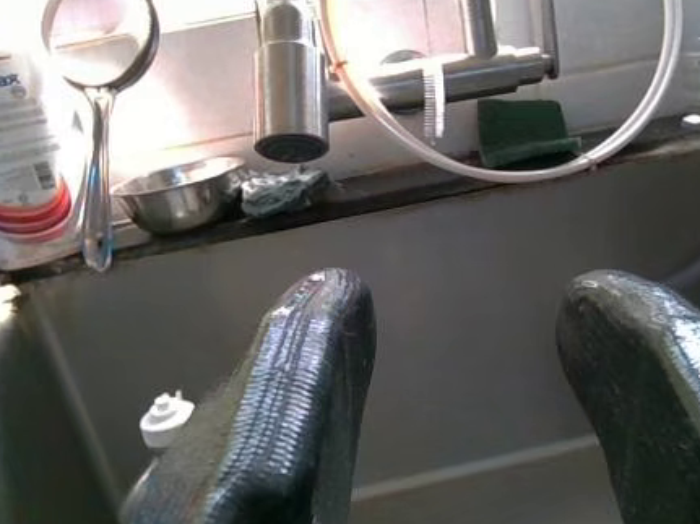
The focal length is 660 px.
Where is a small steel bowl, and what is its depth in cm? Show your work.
Position in the image: (177, 198)
Endpoints: (127, 211), (239, 185)
Apparent span = √((239 - 127)² + (211 - 185)²) = 115 px
Real span ≈ 7.2 cm
Depth = focal length · real span / apparent span = 660 · 7.2 / 115 = 41.3 cm
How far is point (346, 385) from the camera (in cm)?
7.7
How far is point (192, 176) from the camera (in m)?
0.463
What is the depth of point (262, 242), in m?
0.433
